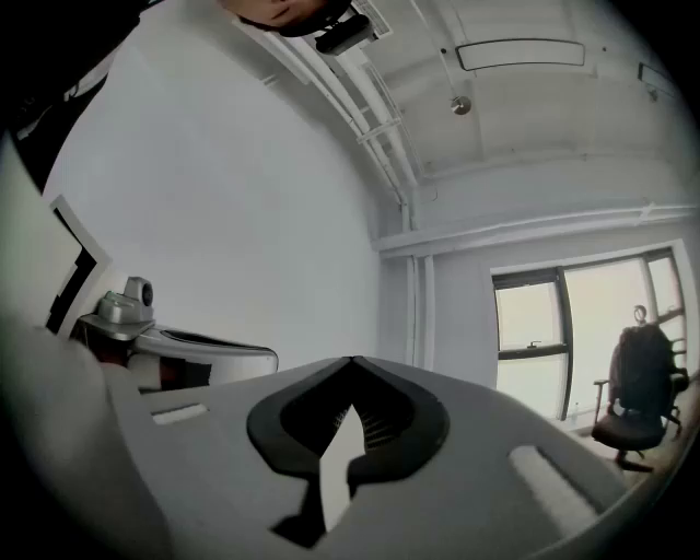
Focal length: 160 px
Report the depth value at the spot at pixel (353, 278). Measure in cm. about 140.5 centimeters
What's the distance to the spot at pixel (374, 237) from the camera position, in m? about 1.854 meters
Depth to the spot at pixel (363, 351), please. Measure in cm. about 141.2 centimeters
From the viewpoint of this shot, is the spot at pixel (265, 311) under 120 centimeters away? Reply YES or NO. YES
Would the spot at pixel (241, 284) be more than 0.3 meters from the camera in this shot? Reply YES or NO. YES
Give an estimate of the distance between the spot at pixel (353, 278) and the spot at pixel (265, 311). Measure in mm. about 815 millimeters
